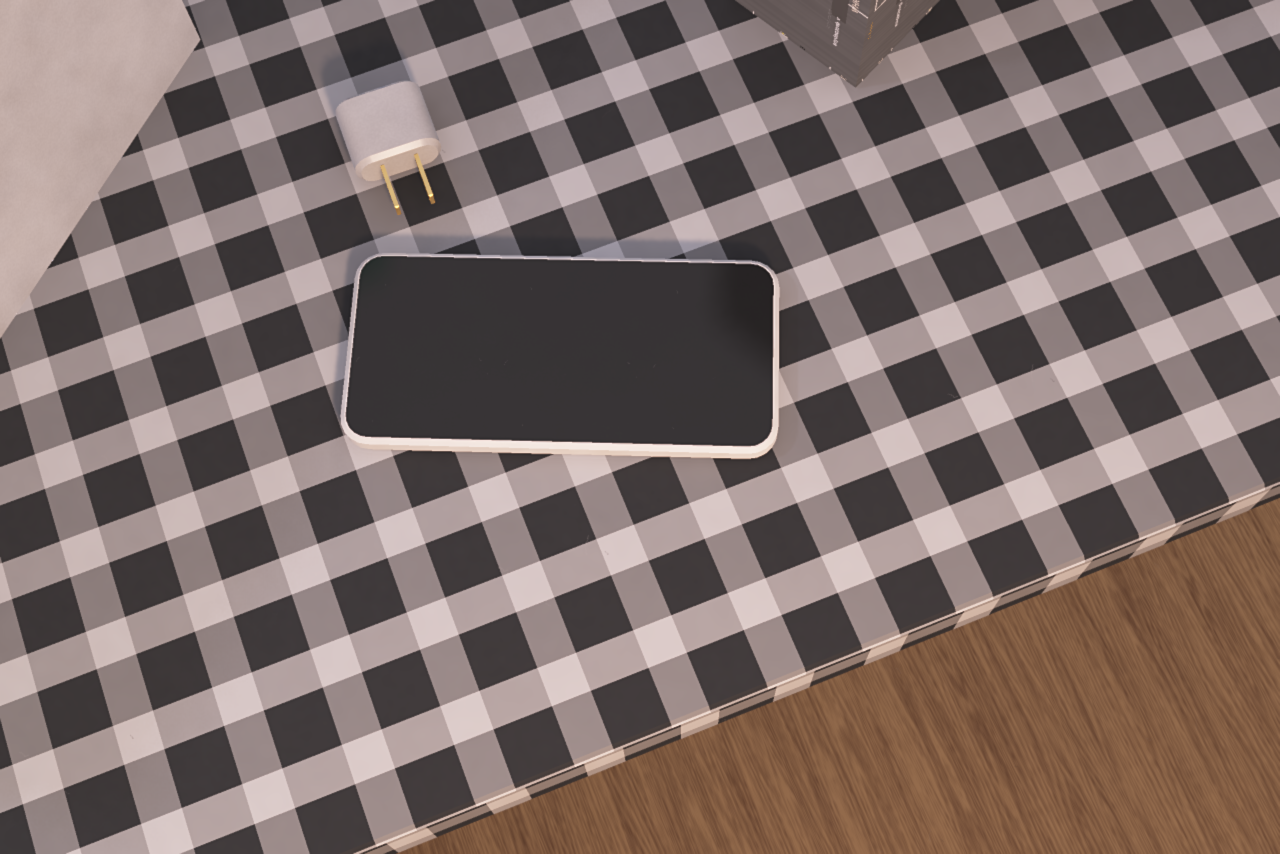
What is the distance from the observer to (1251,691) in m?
1.34

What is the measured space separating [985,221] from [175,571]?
30.7 centimetres

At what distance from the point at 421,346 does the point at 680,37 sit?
15.8cm

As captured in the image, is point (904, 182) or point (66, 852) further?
point (904, 182)

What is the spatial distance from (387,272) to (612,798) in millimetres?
797

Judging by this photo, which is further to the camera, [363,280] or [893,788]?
[893,788]

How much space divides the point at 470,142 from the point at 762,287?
0.404 ft

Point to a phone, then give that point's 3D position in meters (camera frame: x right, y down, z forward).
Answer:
[563,355], at (-0.026, -0.025, 0.589)

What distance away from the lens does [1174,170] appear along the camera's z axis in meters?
0.62

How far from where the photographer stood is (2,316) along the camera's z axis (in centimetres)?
60.0

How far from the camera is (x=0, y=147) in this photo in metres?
0.56

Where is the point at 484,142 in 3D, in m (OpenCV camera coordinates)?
(-0.057, -0.104, 0.628)

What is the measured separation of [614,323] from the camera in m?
0.59

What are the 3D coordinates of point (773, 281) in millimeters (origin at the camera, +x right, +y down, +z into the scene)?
(47, -51, 597)

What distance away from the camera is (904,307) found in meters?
0.60

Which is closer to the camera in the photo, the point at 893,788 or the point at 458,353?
the point at 458,353

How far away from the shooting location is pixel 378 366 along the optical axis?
0.59 metres

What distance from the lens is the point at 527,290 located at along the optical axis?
598 mm
